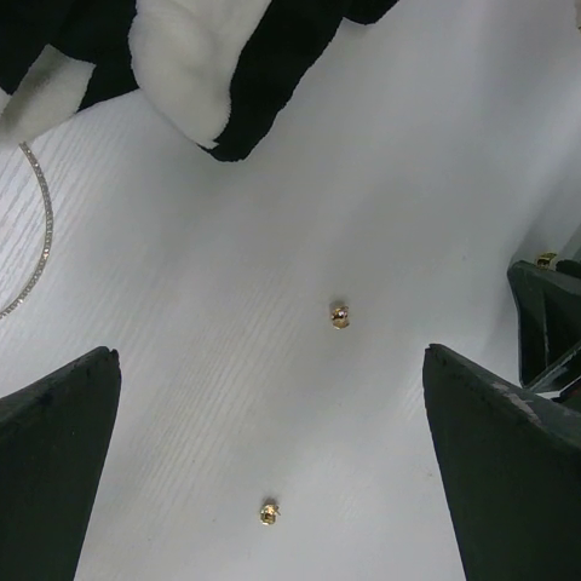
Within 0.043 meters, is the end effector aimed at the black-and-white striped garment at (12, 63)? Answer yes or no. no
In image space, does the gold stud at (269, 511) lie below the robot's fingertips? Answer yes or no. yes
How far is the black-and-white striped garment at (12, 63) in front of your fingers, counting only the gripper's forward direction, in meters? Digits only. 0.100
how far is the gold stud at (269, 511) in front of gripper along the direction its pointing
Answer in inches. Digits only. 0.5
